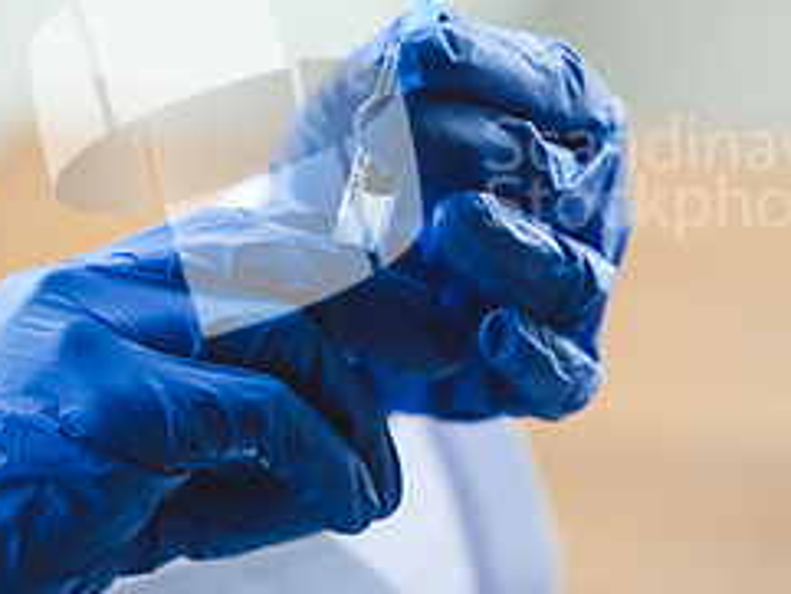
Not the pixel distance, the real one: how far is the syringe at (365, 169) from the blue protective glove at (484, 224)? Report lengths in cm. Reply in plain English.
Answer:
They're about 3.0 cm apart.
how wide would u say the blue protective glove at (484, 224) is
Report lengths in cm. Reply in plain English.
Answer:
Around 8.9 cm, I'd say.
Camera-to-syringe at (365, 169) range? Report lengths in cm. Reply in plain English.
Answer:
Its depth is about 31.4 cm.
